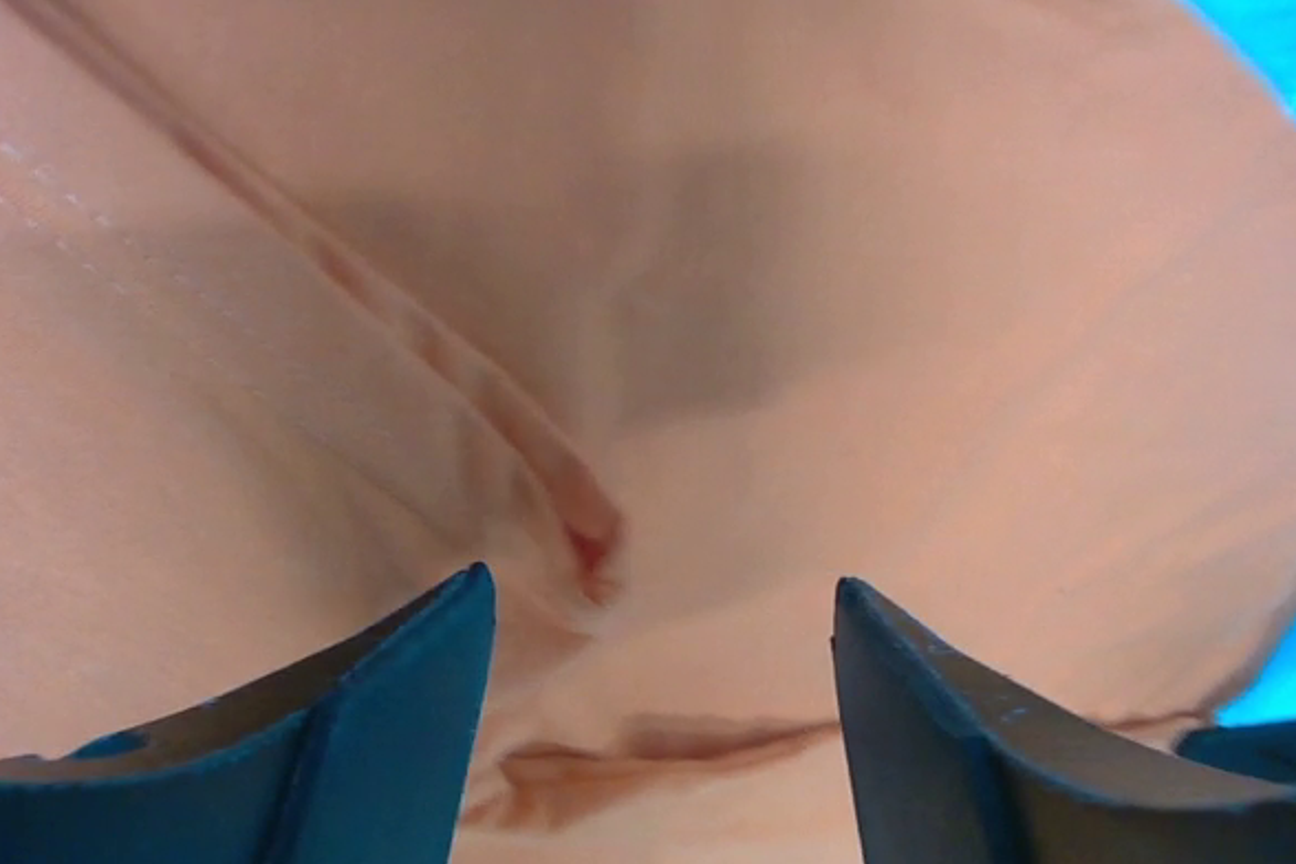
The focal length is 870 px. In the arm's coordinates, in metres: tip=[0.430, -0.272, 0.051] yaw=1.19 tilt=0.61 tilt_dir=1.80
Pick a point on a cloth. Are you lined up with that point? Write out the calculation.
Cloth: pixel (686, 287)
Going straight down, the gripper lands at: (583, 501)
Error right in the image ≈ 0.023 m
Error up in the image ≈ 0.042 m
Image right, in the arm's axes = (cos(yaw), sin(yaw)) = (cos(1.19), sin(1.19)) = (0.372, 0.928)
Image up, in the arm's axes = (-sin(yaw), cos(yaw)) = (-0.928, 0.372)
Move = error right × image right + error up × image up = 0.023 × (0.372, 0.928) + 0.042 × (-0.928, 0.372) = (-0.030, 0.037) m
New position = tip + move = (0.430, -0.272) + (-0.030, 0.037) = (0.400, -0.235) m
Distance to move = √((-0.030)² + 0.037²) = 0.048 m
Lined up (within 0.02 m)? 0.048 ≥ 0.02, so no
